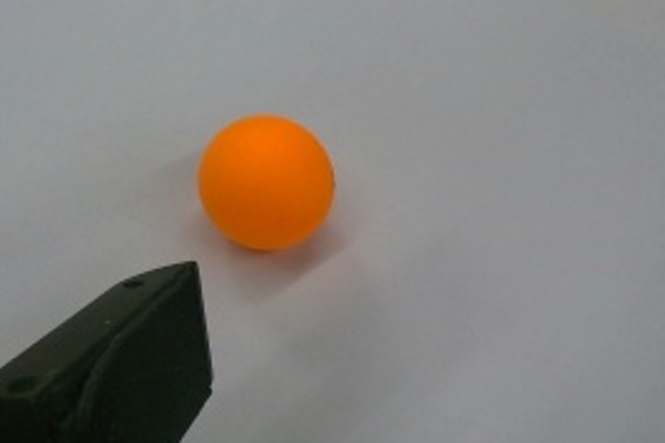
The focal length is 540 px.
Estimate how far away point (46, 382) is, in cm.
5.8
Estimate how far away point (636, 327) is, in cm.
19.7
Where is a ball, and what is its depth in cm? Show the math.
Position in the image: (265, 182)
Edge pixels: (198, 182), (334, 182)
Apparent size = 334 - 198 = 136 px
Physical size ≈ 3.9 cm
Distance from the camera = focal length * physical size / apparent size = 540 * 3.9 / 136 = 15.5 cm
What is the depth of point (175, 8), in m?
0.222
